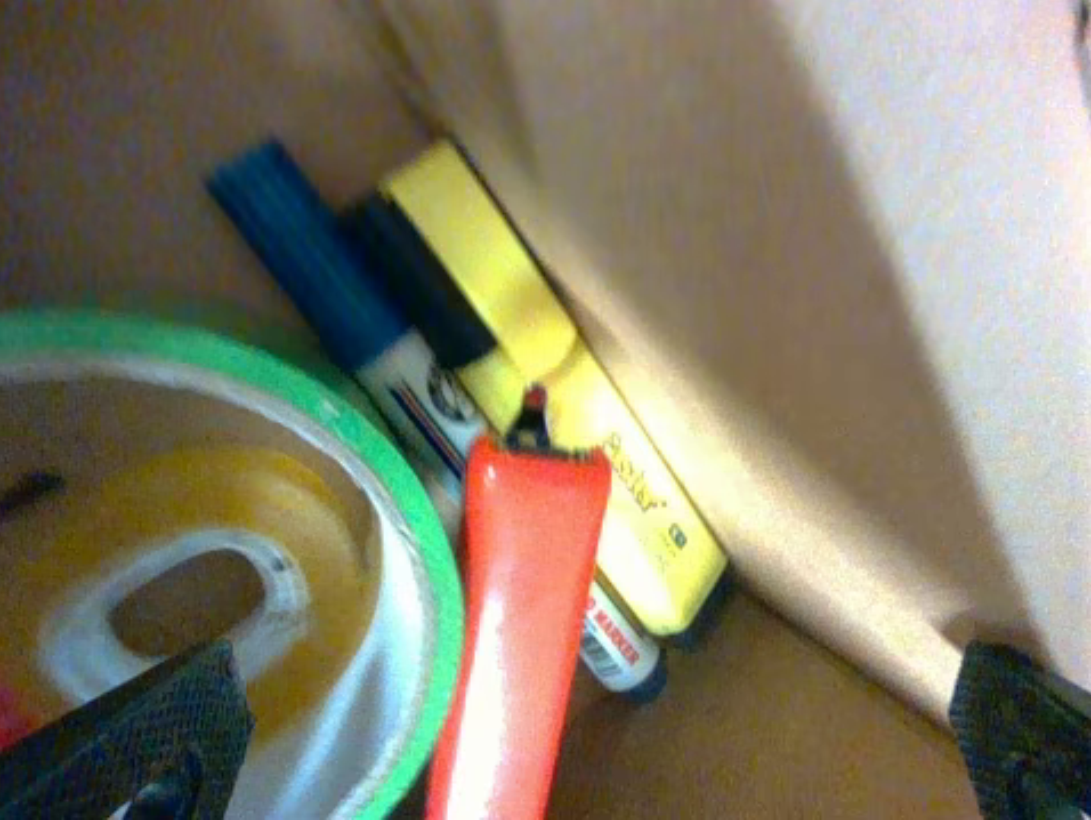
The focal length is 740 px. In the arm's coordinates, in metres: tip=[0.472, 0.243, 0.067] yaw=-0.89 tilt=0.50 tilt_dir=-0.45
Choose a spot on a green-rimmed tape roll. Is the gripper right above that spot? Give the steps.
Green-rimmed tape roll: at (14, 341)
Spot straight below the gripper: (536, 597)
Offset right in the image ≈ -0.061 m
Offset up in the image ≈ 0.043 m
Image right, in the arm's axes = (cos(yaw), sin(yaw)) = (cos(-0.89), sin(-0.89)) = (0.629, -0.777)
Image up, in the arm's axes = (-sin(yaw), cos(yaw)) = (0.777, 0.629)
Move = offset right × image right + offset up × image up = -0.061 × (0.629, -0.777) + 0.043 × (0.777, 0.629) = (-0.005, 0.074) m
Goal = tip + move = (0.472, 0.243) + (-0.005, 0.074) = (0.467, 0.317) m
Distance to move = √((-0.005)² + 0.074²) = 0.074 m
Lined up (within 0.02 m)? 0.074 ≥ 0.02, so no
